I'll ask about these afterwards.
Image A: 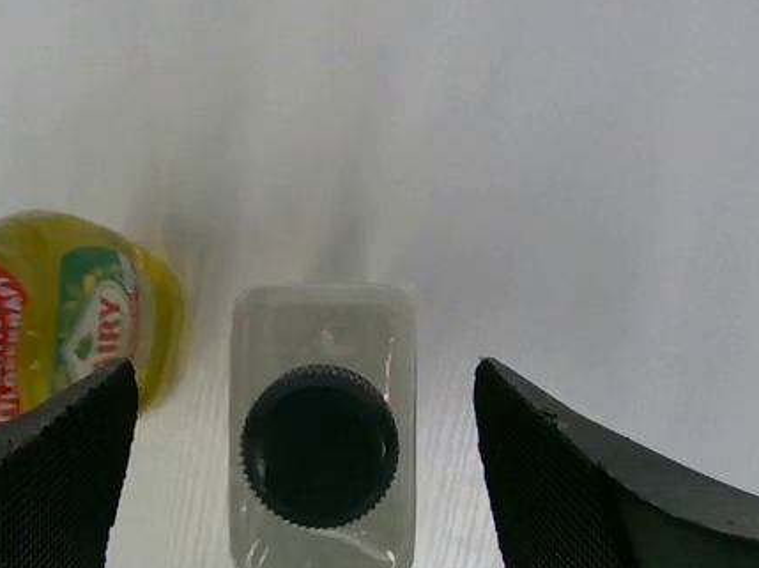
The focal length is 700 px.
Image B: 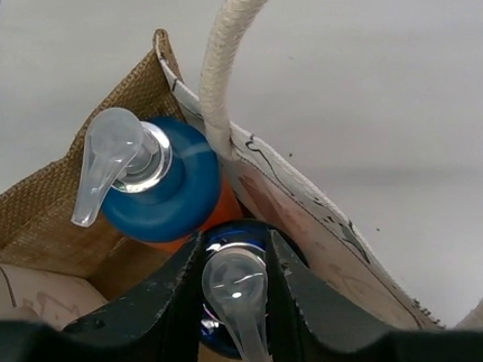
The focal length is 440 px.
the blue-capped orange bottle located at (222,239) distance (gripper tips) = 0.4 centimeters
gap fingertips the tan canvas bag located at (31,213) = 9.7 centimeters
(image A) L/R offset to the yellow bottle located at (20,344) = left: 7.4 centimeters
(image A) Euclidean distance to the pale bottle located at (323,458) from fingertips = 1.9 centimeters
